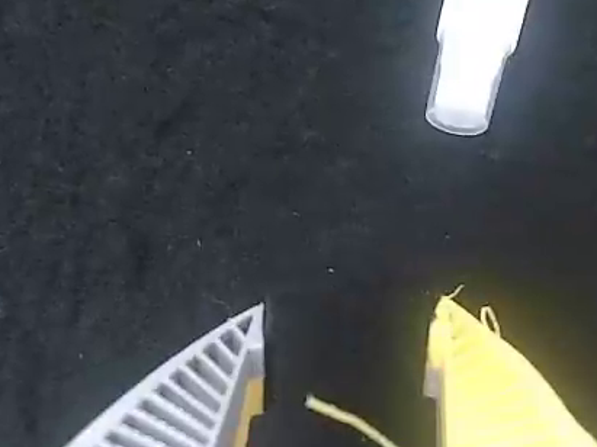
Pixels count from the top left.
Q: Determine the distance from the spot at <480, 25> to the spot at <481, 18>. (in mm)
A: 2 millimetres
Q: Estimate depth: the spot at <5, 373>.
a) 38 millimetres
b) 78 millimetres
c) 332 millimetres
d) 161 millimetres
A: d
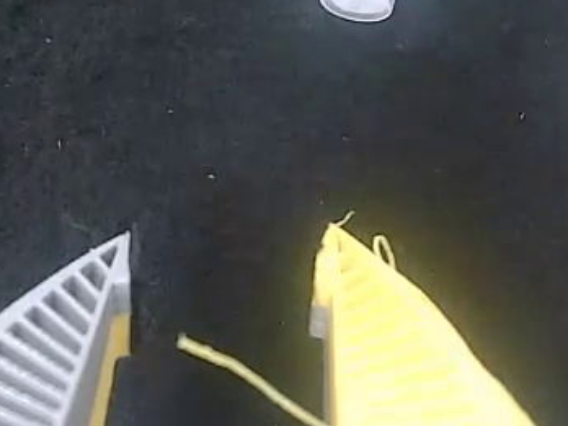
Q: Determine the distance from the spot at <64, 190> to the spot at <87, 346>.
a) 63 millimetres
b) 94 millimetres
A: a
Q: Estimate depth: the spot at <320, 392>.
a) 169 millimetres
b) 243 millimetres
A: a
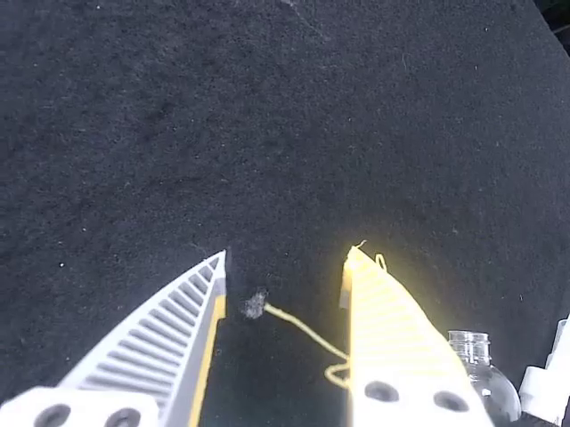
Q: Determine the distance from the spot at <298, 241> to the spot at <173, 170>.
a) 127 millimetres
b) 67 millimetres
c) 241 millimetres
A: b
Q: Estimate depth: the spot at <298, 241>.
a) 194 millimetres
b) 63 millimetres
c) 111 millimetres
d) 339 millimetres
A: a
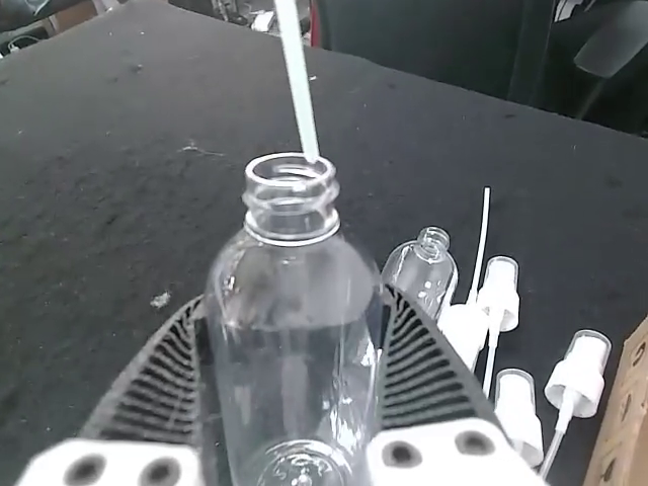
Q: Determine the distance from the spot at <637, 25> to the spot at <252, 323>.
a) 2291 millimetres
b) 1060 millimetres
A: b
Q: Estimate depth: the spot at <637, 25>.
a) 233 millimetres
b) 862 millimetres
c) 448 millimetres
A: b
